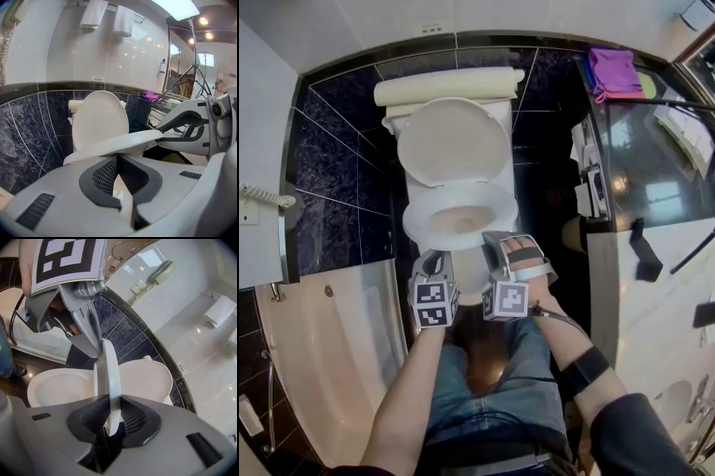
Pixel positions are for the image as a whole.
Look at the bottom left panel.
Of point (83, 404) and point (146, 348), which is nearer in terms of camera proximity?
point (83, 404)

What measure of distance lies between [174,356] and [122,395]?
54.6 cm

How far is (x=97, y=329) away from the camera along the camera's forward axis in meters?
0.138

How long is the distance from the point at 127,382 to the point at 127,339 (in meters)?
0.397

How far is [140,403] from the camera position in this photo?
0.071 meters

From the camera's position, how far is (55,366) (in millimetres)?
657

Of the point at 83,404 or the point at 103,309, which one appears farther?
the point at 103,309

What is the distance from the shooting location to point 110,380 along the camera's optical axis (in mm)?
105

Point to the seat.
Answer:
(107, 372)

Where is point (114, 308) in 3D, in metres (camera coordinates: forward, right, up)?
(0.405, -0.023, 0.319)

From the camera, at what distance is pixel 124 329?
55.7 centimetres

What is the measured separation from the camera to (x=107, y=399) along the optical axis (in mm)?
95

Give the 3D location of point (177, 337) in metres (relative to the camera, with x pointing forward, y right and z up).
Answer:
(0.455, 0.474, 0.163)

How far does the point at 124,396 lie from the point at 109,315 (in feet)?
1.598

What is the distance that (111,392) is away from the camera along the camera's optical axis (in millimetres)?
101

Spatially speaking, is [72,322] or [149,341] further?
[149,341]

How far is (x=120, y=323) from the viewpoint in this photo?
19.89 inches

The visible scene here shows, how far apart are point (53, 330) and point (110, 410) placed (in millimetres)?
682
